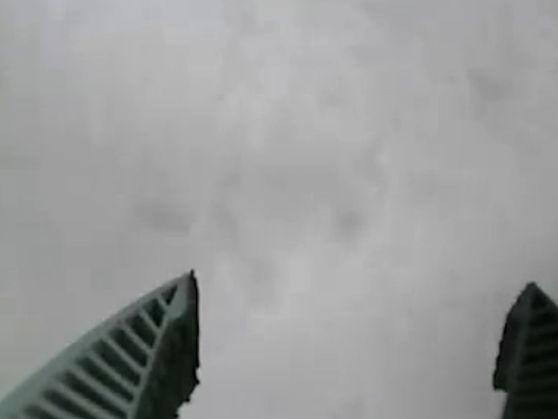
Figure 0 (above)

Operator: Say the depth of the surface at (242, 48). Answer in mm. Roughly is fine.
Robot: About 153 mm
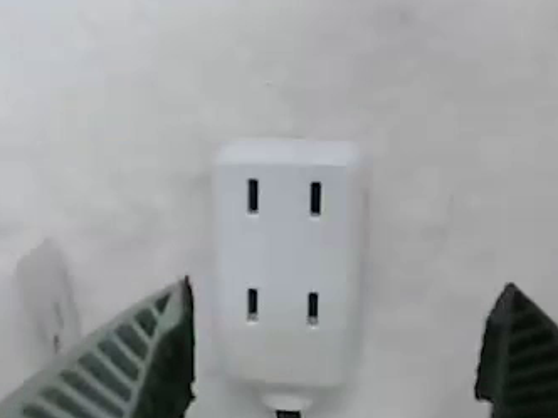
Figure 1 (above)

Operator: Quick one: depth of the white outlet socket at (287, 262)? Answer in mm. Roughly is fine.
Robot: About 141 mm
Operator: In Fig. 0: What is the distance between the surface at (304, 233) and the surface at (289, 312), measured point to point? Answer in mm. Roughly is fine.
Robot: About 17 mm
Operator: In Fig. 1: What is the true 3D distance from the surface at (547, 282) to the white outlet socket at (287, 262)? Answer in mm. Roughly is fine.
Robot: About 49 mm
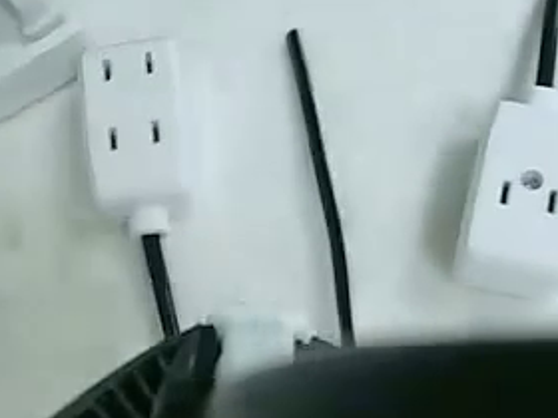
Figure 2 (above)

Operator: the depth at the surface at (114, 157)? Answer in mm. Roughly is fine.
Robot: About 246 mm
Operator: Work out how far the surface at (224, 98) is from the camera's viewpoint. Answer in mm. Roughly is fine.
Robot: About 271 mm
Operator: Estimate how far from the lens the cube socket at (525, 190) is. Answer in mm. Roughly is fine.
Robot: About 230 mm
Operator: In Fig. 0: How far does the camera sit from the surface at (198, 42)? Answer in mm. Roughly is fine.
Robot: About 153 mm
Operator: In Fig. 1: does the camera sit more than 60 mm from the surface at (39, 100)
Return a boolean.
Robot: True
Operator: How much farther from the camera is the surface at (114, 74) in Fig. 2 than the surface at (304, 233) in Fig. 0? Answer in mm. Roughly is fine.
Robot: 101 mm
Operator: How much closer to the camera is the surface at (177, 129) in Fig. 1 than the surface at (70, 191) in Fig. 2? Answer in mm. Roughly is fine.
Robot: 120 mm
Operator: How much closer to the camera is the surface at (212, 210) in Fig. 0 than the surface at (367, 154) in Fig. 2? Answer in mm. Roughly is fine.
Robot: 105 mm
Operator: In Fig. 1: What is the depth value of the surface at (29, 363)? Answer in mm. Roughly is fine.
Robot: About 139 mm
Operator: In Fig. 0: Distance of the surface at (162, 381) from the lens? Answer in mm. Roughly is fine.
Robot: About 106 mm
